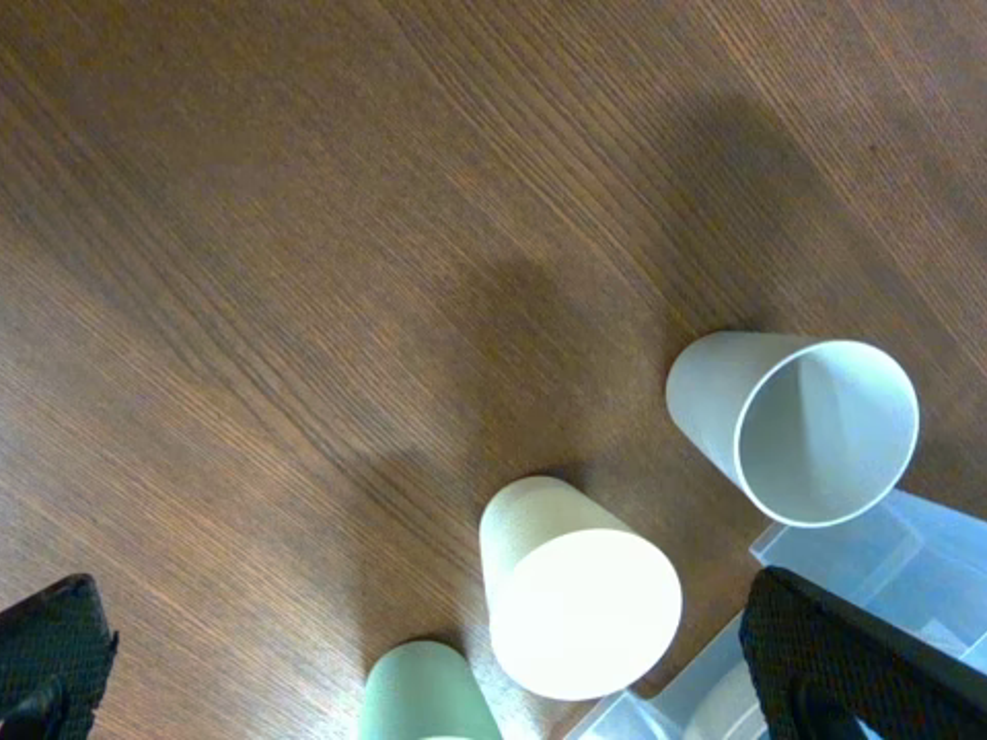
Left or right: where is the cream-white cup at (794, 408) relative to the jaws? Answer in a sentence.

To bring the tool in line with the cream-white cup at (794, 408), nudge it right.

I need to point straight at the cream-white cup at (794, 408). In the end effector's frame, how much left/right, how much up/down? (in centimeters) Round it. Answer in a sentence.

The alignment correction needed for the cream-white cup at (794, 408) in the gripper's frame is 17 cm to the right and 8 cm down.

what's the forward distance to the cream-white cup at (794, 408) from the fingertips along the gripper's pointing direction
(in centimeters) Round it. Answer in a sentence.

Along where the gripper points, the separation between its tips and the cream-white cup at (794, 408) is 21 cm.

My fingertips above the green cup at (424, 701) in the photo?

Yes.

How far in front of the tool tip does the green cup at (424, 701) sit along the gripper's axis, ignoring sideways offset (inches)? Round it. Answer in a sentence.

The gripper's remaining advance to be level with the green cup at (424, 701) is 5 in.

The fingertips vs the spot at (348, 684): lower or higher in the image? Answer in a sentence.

The fingertips are higher in the image.

